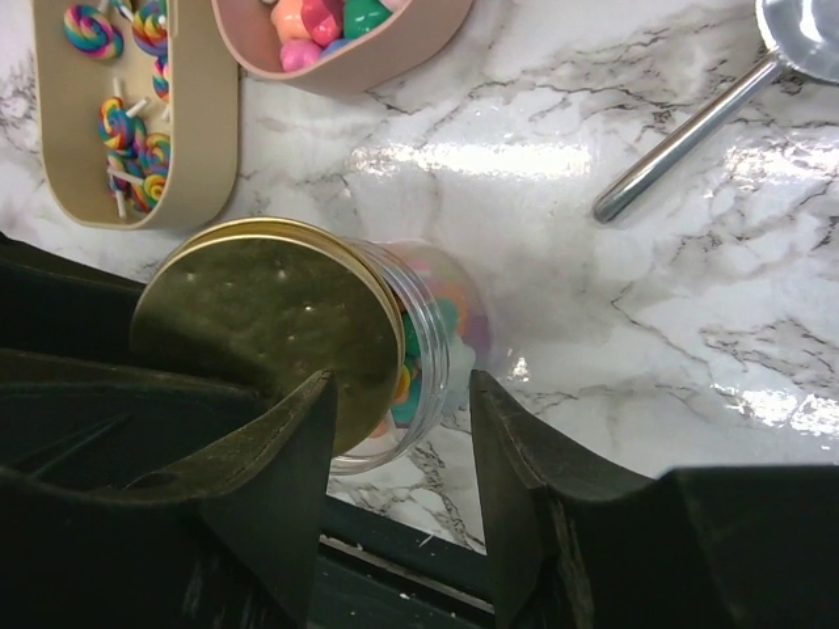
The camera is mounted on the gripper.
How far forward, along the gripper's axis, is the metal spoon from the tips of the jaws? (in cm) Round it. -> 7cm
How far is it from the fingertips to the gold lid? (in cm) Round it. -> 5cm
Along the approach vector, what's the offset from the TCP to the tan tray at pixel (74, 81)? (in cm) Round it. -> 19cm
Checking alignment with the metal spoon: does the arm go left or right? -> right
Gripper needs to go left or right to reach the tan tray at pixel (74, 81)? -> left
